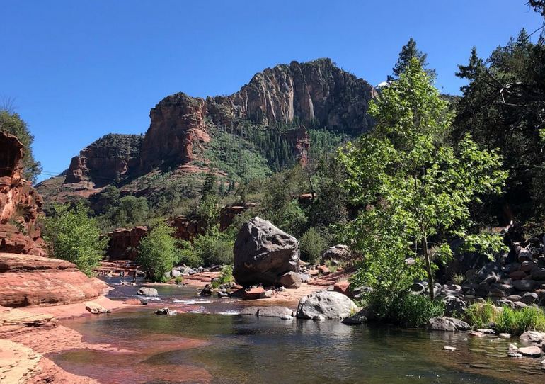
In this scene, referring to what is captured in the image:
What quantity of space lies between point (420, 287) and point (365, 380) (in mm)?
8749

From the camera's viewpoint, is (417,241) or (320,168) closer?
(417,241)

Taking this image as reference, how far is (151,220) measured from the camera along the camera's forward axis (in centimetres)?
6931

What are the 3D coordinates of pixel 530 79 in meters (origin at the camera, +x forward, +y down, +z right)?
(13.59, -3.97, 9.12)

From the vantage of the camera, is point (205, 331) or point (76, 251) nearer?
point (205, 331)

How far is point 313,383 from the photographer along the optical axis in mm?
6473

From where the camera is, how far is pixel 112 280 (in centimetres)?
3612

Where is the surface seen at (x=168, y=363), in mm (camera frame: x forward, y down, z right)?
(7520, 3359, -2043)

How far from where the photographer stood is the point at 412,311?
1169cm

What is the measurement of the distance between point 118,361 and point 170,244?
3255 cm

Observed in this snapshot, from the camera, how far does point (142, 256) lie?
33938 millimetres

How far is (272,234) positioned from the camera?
939 inches

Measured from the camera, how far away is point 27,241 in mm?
17547

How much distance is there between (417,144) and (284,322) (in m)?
7.39

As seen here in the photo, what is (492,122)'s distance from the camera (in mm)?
13680

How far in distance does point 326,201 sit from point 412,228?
3459 cm

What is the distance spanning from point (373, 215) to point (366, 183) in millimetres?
1553

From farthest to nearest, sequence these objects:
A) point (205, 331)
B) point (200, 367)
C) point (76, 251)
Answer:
point (76, 251), point (205, 331), point (200, 367)

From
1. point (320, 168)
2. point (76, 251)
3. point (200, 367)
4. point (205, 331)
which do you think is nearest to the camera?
point (200, 367)

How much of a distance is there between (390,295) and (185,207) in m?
67.6

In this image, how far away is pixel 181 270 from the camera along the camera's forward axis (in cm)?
4212

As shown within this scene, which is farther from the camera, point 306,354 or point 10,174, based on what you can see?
point 10,174

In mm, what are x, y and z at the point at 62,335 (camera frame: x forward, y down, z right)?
(8922, 3328, -4872)
